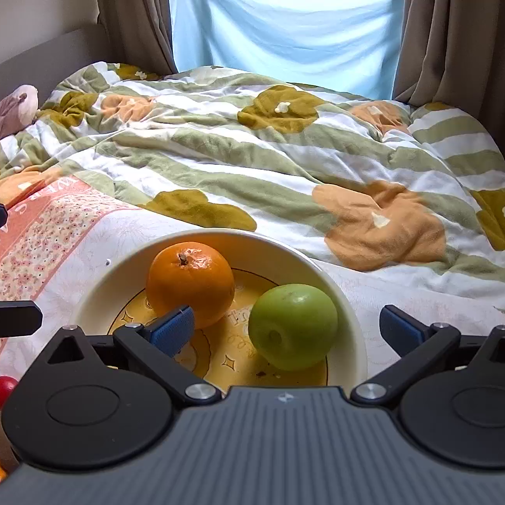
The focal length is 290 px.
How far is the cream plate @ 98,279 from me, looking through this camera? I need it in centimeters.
18 cm
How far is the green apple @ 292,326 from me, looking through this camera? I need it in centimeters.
15 cm
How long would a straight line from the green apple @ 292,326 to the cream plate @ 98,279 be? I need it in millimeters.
148 mm
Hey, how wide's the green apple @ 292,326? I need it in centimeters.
5 cm
